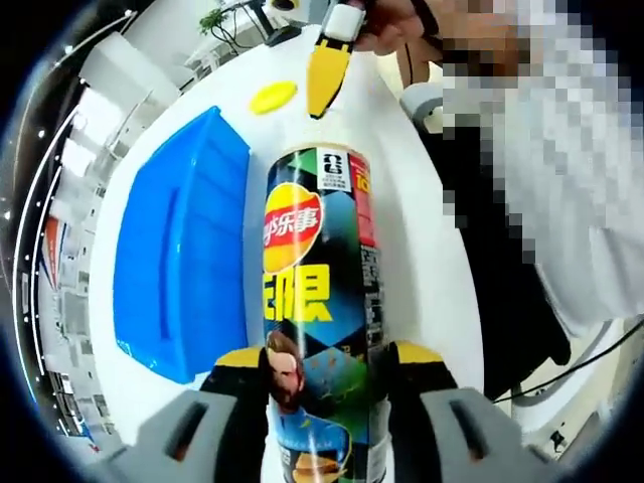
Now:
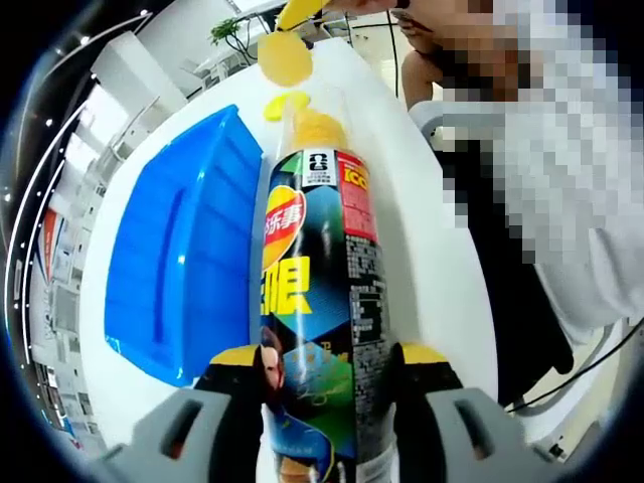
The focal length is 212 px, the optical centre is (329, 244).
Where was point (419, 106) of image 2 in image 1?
[414, 87]
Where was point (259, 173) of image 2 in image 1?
[247, 170]
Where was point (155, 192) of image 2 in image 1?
[150, 195]
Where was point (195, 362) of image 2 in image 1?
[196, 362]
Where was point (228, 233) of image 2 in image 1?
[220, 236]
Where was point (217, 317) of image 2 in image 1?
[213, 318]
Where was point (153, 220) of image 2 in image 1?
[151, 223]
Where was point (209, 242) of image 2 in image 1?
[201, 248]
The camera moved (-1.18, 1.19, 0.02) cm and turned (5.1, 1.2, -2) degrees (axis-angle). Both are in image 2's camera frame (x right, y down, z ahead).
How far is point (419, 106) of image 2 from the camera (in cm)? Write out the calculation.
In image 1: (414, 87)
Lens distortion: too large to triangulate
Depth by eye ≈ 30.1 cm
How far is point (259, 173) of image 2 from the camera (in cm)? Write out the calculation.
In image 1: (247, 170)
Lens distortion: too large to triangulate
Depth by eye ≈ 20.4 cm
